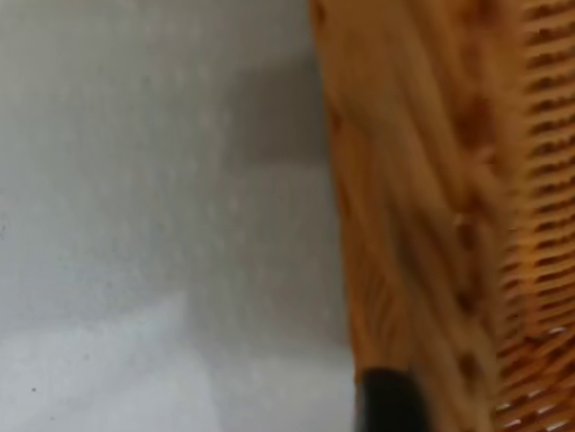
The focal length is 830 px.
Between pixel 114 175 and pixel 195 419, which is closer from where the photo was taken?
pixel 114 175

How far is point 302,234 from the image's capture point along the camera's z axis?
21.8 centimetres

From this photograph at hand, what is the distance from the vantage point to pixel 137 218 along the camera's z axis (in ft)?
0.647

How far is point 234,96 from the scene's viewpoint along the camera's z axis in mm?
197

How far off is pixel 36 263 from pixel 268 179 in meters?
0.059

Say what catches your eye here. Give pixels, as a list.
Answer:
- basket wall (411, 175)

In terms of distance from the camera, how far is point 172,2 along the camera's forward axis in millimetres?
183

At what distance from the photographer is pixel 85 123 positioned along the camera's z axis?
184 millimetres

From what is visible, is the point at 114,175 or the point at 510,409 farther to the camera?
the point at 510,409

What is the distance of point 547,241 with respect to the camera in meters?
0.232

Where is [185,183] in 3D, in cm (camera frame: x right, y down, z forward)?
(-2.5, -0.8, 19.9)

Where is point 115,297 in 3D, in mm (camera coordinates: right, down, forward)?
(-42, 20, 202)

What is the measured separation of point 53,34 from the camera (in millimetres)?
175

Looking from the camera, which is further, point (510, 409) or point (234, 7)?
point (510, 409)

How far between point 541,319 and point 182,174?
0.372 feet

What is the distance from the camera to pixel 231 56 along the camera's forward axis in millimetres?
193

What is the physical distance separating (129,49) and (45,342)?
72 mm

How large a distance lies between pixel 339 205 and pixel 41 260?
7.5 cm
